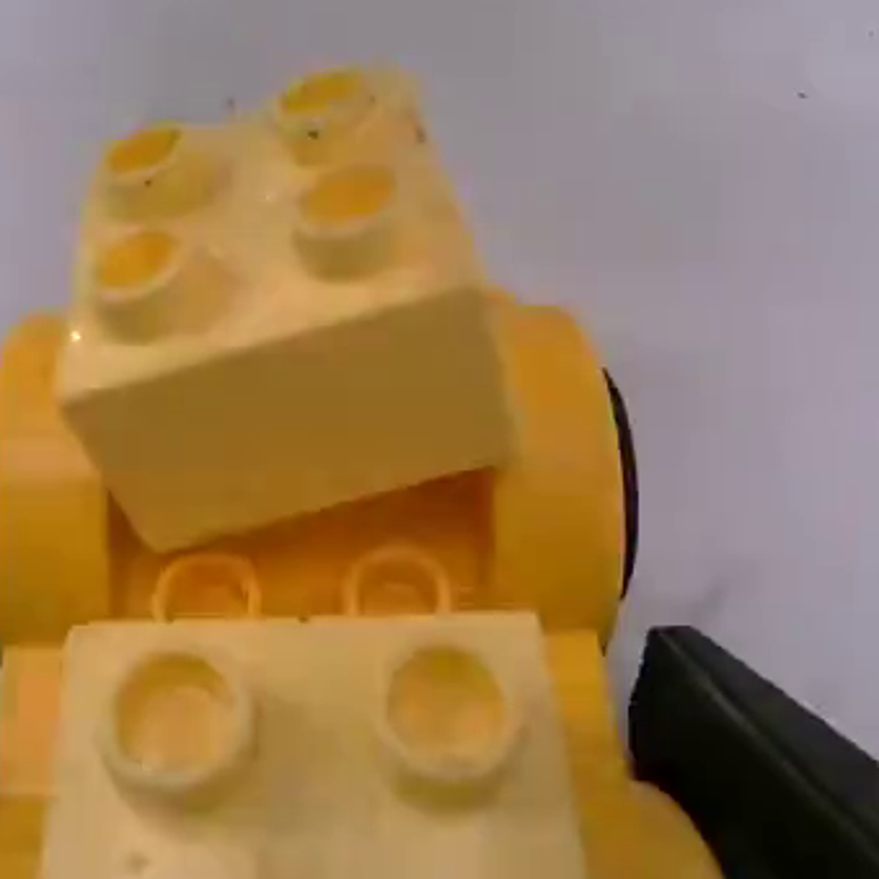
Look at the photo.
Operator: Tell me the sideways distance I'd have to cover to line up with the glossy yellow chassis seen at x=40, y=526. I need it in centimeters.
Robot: left: 2.2 centimeters
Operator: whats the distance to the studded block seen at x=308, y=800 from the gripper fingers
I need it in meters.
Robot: 0.033 meters
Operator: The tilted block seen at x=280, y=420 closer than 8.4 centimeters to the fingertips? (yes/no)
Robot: yes
